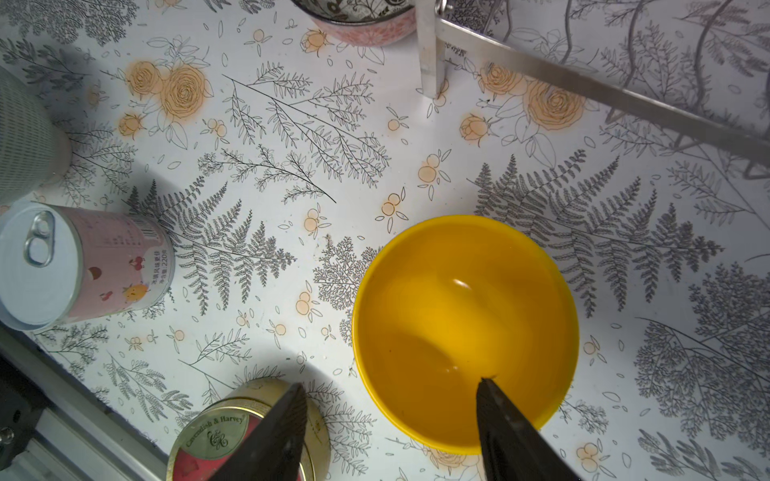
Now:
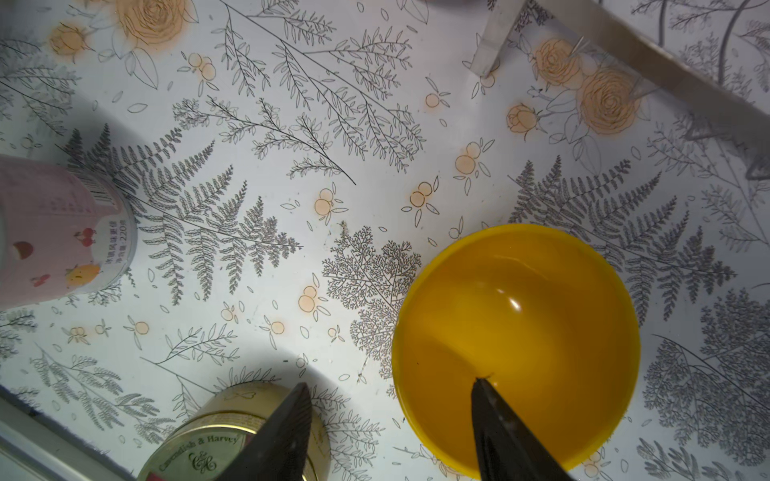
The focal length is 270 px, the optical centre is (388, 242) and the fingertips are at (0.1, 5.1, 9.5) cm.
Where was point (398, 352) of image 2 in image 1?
[365, 344]
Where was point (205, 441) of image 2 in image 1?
[218, 420]
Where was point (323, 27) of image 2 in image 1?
[302, 83]
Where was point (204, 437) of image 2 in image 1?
[218, 418]
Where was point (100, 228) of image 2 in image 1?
[147, 256]
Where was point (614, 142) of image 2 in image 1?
[566, 135]
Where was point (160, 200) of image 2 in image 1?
[190, 232]
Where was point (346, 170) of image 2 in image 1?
[327, 192]
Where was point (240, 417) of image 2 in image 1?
[247, 401]
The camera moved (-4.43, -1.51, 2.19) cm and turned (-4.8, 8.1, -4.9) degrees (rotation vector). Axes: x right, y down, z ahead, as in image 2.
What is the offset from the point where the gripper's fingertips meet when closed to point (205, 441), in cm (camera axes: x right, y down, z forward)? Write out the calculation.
Match in image 1: (218, 420)
Lens distortion: small
Corrected for the turn = (218, 420) rotated by (4.8, -8.1, 4.9) degrees = (155, 389)
Shift in y = 389 − 441 = -52 px
Pixels from centre = 389 − 242 = 147 px
Depth = (focal length × move down − pixels from centre × move ahead) / shift = (270 × (-1.51) − 147 × 2.19) / (-52) = (-407.7 − 321.93) / (-52) = -729.63 / (-52) = 14.0 cm
Right of the camera ≈ -9.6 cm
Down from the camera ≈ 9.6 cm
Offset = (right, down, depth) − fingertips = (-9.6, 9.6, 14.0) − (0.1, 5.1, 9.5) = (-9.7, 4.5, 4.5) cm
Between the fingers? no
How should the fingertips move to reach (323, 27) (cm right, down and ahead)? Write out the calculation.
Match in image 1: (302, 83)
Lens distortion: small
Corrected for the turn = (302, 83) rotated by (4.8, -8.1, 4.9) degrees = (268, 31)
Shift in x = 268 − 323 = -55 px
Pixels from centre = 268 − 388 = -120 px
Depth = (focal length × move right − pixels from centre × move ahead) / shift = (270 × (-4.43) − (-120) × 2.19) / (-55) = (-1196.1 − (-262.8)) / (-55) = -933.3 / (-55) = 17.0 cm
Right of the camera ≈ -4.1 cm
Down from the camera ≈ -12.7 cm
Offset = (right, down, depth) − fingertips = (-4.1, -12.7, 17.0) − (0.1, 5.1, 9.5) = (-4.2, -17.8, 7.5) cm
Between the fingers? no
